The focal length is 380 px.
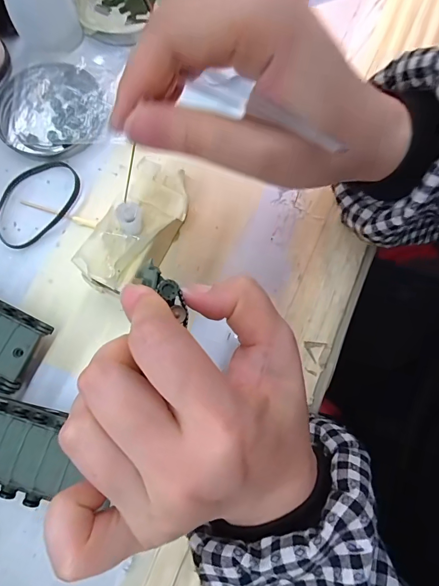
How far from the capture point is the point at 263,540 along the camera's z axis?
0.513 feet

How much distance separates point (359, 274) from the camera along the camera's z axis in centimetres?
24.8

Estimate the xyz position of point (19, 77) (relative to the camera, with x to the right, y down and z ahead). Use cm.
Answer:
(-15.1, -16.2, 28.7)

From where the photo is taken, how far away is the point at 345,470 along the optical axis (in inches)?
6.49

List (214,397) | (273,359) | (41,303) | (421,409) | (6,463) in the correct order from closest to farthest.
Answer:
(214,397) → (273,359) → (6,463) → (41,303) → (421,409)

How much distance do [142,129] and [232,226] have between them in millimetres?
116

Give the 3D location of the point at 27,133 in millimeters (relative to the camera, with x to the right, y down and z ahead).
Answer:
(-141, -117, 278)

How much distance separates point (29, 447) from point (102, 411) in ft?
0.338

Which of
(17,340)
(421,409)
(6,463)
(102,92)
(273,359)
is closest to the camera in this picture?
(273,359)

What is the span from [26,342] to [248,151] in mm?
162

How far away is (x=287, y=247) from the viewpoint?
10.13 inches

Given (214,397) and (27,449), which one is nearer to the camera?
(214,397)

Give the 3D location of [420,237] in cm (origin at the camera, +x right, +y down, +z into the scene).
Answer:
(14.0, -3.8, 26.7)

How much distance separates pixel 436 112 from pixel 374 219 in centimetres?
5.7

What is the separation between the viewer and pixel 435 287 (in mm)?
429

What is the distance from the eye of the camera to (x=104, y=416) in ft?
0.405

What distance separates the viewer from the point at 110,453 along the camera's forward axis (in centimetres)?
12.2

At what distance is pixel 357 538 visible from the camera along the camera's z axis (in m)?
0.149

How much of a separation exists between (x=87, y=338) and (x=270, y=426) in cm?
15.2

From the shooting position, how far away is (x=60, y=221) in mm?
261

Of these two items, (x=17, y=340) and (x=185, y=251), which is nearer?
(x=17, y=340)

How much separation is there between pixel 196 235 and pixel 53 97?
15.3 centimetres

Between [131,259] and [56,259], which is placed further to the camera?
[56,259]
